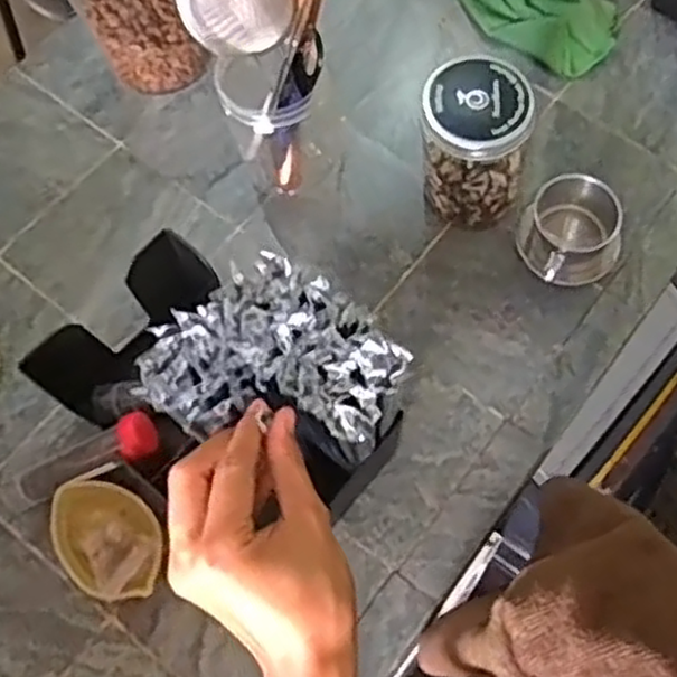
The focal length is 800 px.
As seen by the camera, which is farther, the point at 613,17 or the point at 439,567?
the point at 613,17

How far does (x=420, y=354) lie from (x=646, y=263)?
225 millimetres

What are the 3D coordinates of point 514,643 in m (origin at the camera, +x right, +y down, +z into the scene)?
(0.082, 0.140, 0.367)

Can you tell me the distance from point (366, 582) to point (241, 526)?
0.786 ft

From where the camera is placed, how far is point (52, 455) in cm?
68.7

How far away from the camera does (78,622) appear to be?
0.643 metres

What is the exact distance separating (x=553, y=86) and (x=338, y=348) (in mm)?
459

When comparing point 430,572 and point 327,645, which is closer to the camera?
point 327,645

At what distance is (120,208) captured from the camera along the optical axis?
76.9 centimetres

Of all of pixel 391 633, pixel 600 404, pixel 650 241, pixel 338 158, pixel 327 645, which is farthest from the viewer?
pixel 600 404

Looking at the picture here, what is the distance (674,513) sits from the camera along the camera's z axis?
161.8 cm

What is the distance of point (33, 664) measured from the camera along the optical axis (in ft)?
2.090

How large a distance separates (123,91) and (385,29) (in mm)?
272

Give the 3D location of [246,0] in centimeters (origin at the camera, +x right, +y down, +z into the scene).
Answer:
(-6.9, -26.7, 63.6)

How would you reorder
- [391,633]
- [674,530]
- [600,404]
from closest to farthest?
[391,633]
[600,404]
[674,530]

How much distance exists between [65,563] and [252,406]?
0.851 ft

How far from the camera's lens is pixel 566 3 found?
76.4cm

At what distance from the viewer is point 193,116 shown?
2.608 ft

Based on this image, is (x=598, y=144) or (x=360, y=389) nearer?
(x=360, y=389)

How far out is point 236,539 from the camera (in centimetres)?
40.5

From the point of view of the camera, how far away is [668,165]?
2.383ft

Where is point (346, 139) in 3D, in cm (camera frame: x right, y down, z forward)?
(1.1, -19.6, 78.3)

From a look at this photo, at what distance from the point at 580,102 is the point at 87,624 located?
629 mm
